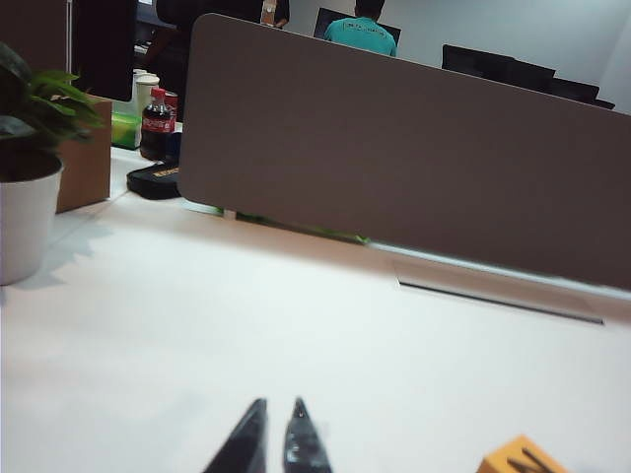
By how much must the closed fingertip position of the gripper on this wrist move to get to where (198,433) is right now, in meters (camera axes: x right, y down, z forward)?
(-0.100, 0.133, 0.299)

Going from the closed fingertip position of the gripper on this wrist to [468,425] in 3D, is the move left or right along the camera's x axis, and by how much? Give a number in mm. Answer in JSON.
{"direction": "right", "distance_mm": 162}

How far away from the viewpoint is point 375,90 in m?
0.735

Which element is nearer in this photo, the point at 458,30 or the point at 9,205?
the point at 9,205

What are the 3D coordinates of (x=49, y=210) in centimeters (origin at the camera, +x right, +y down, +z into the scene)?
(-32.0, -3.2, 52.6)

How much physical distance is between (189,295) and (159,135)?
56.5cm

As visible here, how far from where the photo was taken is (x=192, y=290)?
597 mm

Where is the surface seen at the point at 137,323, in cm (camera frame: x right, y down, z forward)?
(-21.2, 9.8, 51.1)

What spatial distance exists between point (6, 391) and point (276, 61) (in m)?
0.569

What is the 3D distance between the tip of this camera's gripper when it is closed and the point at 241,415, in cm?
35.9

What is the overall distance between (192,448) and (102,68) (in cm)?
78.8

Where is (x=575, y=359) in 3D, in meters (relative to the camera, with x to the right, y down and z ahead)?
(0.359, 0.174, 0.642)

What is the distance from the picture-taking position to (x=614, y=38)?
4.075 metres

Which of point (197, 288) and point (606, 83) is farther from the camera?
point (606, 83)

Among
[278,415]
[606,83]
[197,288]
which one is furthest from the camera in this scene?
[606,83]

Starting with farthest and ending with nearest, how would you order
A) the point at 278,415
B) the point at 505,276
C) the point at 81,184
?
the point at 505,276, the point at 81,184, the point at 278,415

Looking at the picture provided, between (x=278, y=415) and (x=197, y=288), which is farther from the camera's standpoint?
(x=197, y=288)

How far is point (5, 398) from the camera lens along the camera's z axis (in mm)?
383

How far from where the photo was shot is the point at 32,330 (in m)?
0.465

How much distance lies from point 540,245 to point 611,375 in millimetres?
285

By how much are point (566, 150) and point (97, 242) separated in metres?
0.771

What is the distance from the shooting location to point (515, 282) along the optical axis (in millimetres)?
854

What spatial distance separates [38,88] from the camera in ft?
1.619

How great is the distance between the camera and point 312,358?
520 mm

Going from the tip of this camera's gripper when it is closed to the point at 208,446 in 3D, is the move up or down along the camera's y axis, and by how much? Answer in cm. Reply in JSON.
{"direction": "down", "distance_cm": 14.1}

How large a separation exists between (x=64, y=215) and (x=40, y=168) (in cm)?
20.7

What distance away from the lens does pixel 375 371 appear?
1.718ft
